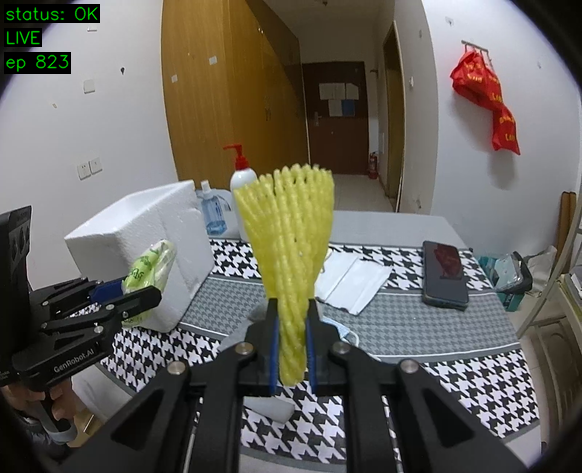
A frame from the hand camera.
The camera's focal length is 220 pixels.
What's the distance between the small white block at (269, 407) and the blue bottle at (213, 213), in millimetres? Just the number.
421
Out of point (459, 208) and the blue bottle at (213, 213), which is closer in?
blue bottle at (213, 213)
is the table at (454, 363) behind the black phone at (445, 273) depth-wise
nope
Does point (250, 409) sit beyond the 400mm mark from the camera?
nope
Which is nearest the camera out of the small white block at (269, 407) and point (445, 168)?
small white block at (269, 407)
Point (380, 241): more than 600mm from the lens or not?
nope
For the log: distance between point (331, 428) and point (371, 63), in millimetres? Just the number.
4092
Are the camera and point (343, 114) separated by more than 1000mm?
yep
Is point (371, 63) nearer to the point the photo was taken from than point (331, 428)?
nope
